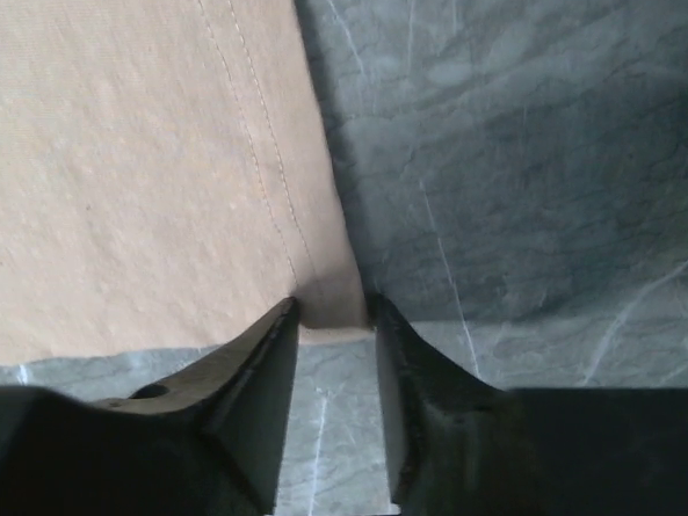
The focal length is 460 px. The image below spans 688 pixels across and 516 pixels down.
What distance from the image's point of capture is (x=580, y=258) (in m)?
0.131

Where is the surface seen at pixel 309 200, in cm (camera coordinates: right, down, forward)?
(-1.0, -1.7, 13.1)

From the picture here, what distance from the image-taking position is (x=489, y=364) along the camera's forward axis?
15.8cm

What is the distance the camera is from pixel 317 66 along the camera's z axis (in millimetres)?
111

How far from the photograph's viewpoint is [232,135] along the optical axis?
0.123 m

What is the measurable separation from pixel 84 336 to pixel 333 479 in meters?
0.123

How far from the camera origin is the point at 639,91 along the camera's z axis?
105mm

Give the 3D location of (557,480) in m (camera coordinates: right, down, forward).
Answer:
(0.014, 0.015, 0.030)

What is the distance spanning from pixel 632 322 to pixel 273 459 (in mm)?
117

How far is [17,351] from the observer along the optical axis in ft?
0.603

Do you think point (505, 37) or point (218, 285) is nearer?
point (505, 37)

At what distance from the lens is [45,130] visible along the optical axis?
0.128 m

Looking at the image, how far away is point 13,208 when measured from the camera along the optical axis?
144 mm

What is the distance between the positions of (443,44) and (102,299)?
0.139m

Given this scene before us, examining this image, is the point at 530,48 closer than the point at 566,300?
Yes

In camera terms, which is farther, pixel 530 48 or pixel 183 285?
pixel 183 285

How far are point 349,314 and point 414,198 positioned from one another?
0.153 ft

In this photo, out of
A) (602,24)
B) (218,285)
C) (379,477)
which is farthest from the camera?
(379,477)

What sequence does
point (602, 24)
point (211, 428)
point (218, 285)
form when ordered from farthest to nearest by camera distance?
point (218, 285) > point (602, 24) > point (211, 428)

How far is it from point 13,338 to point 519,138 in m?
0.195

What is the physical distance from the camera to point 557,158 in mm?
116

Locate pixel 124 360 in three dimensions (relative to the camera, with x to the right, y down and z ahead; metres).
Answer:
(-0.086, 0.040, 0.179)
